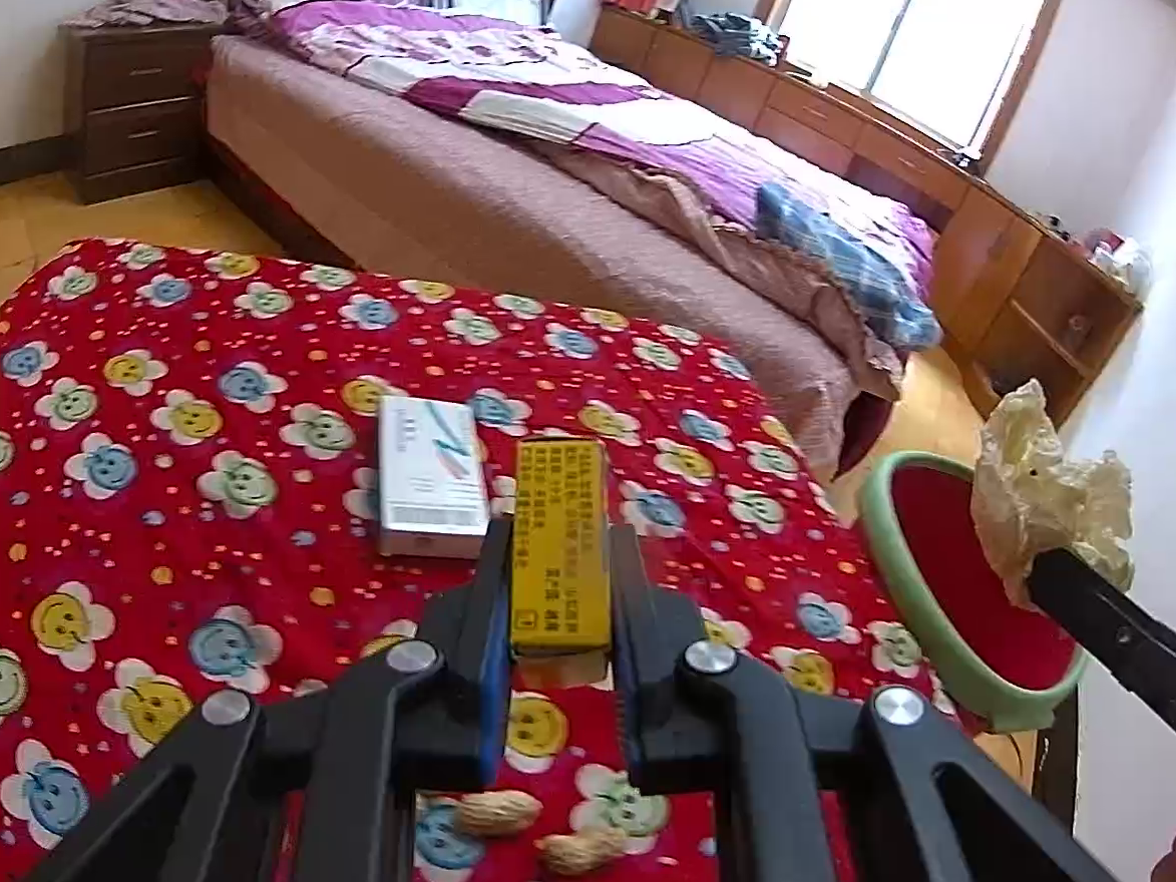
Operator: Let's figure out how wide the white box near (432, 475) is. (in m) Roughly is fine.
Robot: Around 0.05 meters, I'd say.
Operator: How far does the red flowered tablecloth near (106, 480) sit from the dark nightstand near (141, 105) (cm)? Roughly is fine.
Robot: Straight line: 169 centimeters.
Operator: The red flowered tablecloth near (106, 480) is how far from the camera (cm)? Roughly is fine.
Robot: Its depth is about 23 centimeters.
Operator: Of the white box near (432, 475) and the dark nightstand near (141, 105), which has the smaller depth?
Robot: the white box
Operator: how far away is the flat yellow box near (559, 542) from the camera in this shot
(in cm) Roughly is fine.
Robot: The depth is 10 centimeters.
